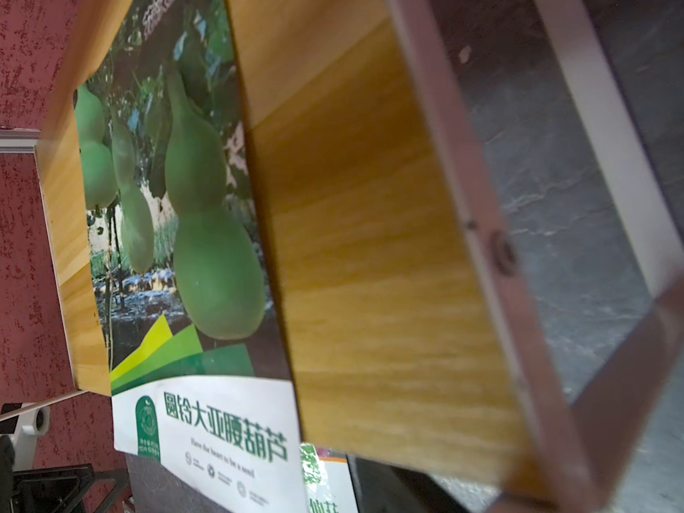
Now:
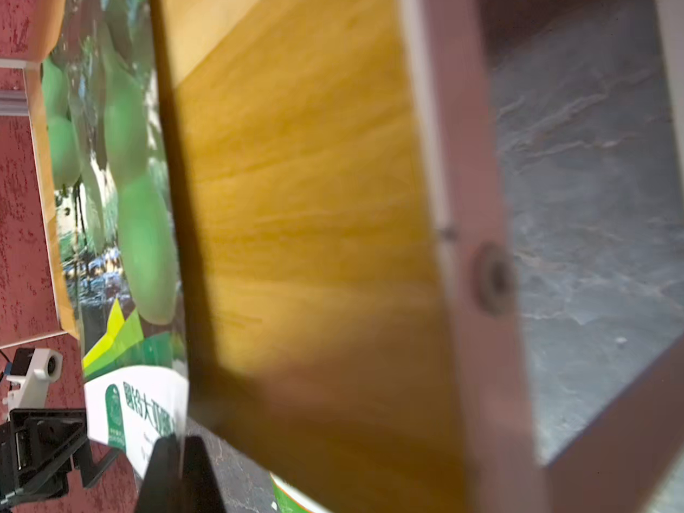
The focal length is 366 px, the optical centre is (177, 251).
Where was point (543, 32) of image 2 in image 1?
[494, 142]
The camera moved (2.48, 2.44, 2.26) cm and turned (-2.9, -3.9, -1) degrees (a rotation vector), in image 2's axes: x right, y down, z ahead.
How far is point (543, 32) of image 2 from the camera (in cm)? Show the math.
Same point in image 1: (494, 142)
Lens distortion: small, but non-square pixels can throw off triangulation
Depth by eye: about 14.5 cm
